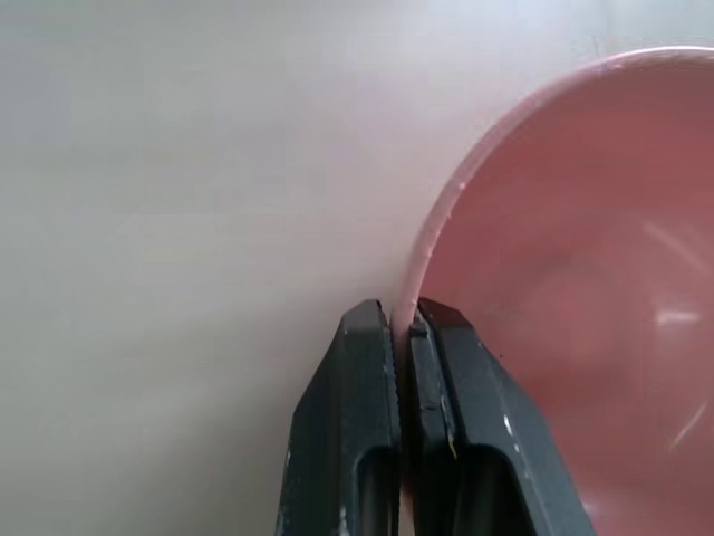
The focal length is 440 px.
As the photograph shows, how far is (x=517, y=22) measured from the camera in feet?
0.52

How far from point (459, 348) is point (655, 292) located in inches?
3.61

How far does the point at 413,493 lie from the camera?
70 mm

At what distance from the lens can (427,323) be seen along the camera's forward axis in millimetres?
78

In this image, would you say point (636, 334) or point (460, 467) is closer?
point (460, 467)

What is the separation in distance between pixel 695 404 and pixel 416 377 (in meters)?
0.11

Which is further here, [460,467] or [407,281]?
[407,281]

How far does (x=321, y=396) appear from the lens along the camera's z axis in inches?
2.56

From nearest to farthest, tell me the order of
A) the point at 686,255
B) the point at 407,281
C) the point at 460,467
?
the point at 460,467, the point at 407,281, the point at 686,255

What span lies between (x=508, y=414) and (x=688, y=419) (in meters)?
0.10

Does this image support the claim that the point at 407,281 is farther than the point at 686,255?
No

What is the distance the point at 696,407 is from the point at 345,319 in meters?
0.12

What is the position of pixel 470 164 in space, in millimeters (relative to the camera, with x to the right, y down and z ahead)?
(20, -18, 75)

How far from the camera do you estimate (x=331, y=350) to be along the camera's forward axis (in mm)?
72

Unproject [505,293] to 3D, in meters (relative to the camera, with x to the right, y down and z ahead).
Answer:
(0.041, 0.007, 0.115)

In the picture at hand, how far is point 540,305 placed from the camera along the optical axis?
0.12m

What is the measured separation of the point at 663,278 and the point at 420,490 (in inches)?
4.15

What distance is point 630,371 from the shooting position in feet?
0.42

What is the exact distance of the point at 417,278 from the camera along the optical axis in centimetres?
7.9

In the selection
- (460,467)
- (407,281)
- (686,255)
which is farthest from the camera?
(686,255)

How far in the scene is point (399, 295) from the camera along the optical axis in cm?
8.0

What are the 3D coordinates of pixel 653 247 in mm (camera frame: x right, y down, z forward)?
(86, -6, 124)
